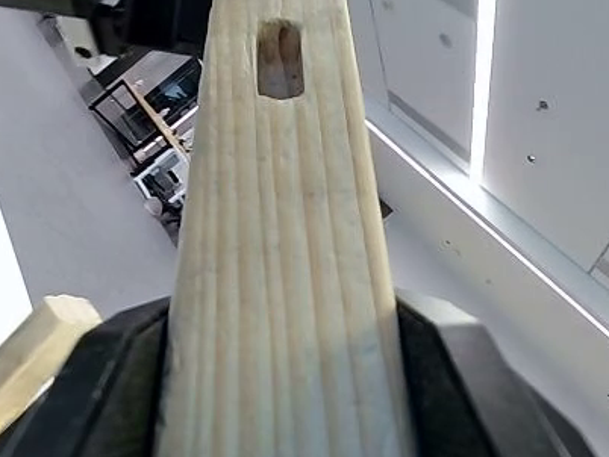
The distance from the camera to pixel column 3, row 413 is 16.5 cm.
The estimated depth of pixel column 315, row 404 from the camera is 7.3 cm.
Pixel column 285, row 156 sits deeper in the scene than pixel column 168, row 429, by 3.0 cm.
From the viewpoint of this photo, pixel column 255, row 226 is 9.2 cm away.
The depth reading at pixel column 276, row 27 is 12.8 cm.
